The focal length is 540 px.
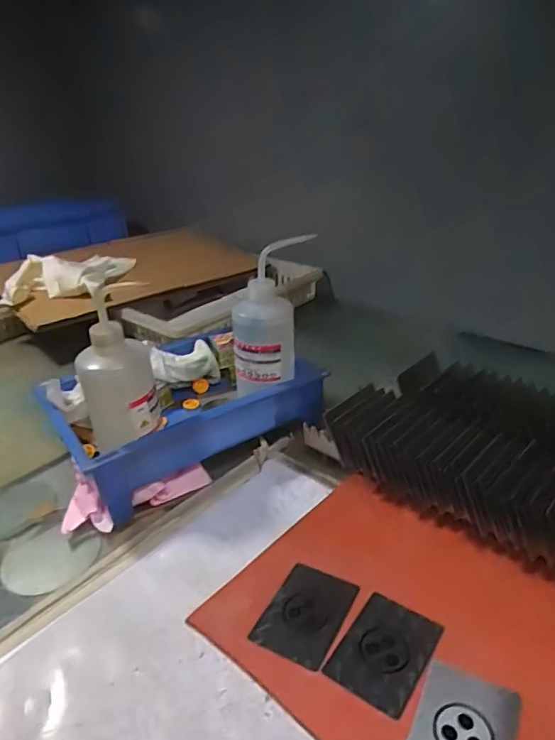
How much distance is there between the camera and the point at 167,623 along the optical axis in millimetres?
453

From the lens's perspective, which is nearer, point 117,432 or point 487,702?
point 487,702

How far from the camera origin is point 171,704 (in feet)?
1.28

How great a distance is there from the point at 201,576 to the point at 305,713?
0.15 m

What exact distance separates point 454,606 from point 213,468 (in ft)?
1.01

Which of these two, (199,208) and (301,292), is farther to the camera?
(199,208)

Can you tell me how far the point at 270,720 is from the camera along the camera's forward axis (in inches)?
14.82

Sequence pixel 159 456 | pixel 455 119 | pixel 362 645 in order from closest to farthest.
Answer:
pixel 362 645 → pixel 159 456 → pixel 455 119

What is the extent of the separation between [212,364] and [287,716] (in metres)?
0.44

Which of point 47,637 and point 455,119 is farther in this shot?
point 455,119

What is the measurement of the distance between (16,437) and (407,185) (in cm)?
79.1

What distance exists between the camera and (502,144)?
2.731ft

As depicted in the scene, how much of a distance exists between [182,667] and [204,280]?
2.748 ft

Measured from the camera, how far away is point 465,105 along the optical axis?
0.82 meters

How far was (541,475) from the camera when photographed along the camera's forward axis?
45.1 centimetres

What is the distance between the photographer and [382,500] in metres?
0.56

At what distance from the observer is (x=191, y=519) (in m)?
0.56

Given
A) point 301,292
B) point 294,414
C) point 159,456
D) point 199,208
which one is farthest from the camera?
point 199,208

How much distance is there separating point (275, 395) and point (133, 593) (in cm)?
25.9

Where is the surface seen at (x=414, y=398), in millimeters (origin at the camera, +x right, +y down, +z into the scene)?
(152, 31, 592)

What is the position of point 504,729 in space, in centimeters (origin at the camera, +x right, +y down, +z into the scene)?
(15.1, 23.8, 35.5)

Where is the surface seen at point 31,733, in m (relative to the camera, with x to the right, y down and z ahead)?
(-0.174, 0.257, 0.379)

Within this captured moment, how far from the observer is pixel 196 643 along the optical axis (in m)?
0.43
